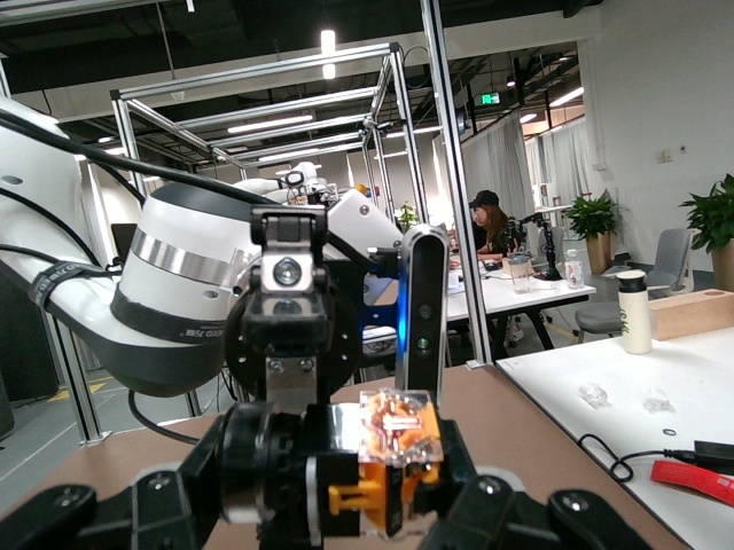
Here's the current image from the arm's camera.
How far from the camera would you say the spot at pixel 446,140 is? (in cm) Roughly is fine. Looks like 122 cm.
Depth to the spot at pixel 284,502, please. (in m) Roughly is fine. Maybe 0.12 m.
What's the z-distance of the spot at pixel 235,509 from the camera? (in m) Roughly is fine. Roughly 0.12 m.
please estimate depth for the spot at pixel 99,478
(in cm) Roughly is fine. Looks like 103 cm.
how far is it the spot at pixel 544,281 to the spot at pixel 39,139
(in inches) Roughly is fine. That's roughly 95 in.
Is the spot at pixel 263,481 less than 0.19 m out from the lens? yes
